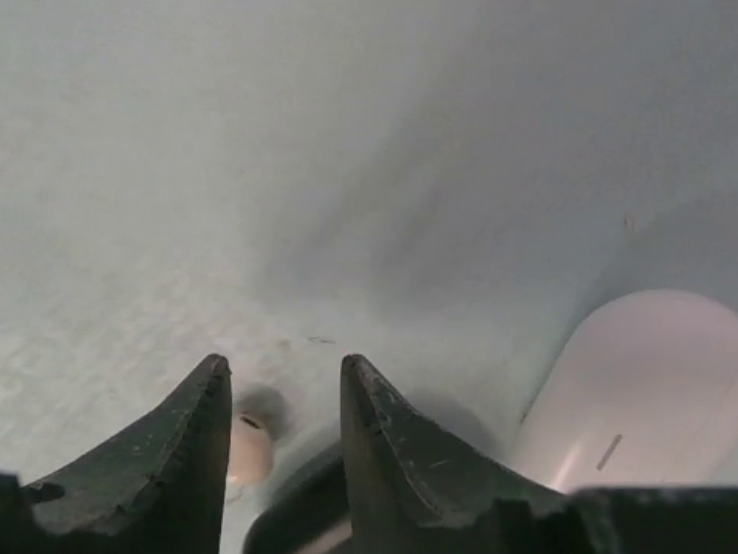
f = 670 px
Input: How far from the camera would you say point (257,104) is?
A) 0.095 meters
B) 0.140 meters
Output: B) 0.140 meters
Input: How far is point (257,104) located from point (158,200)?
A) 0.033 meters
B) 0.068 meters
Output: A) 0.033 meters
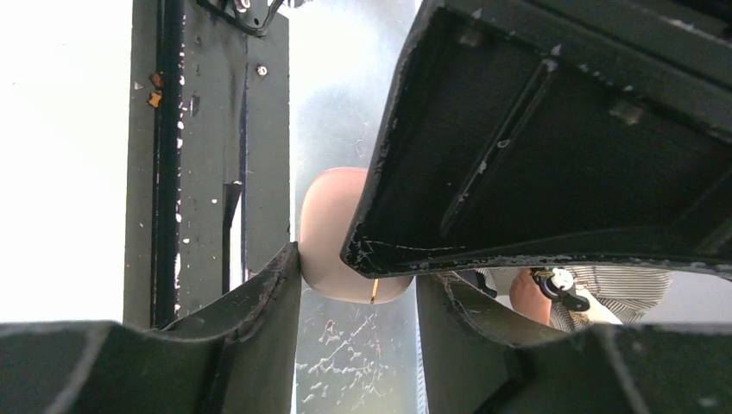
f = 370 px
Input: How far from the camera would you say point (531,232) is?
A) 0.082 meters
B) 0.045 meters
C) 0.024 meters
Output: A) 0.082 meters
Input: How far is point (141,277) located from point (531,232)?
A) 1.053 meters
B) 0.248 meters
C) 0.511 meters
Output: B) 0.248 meters
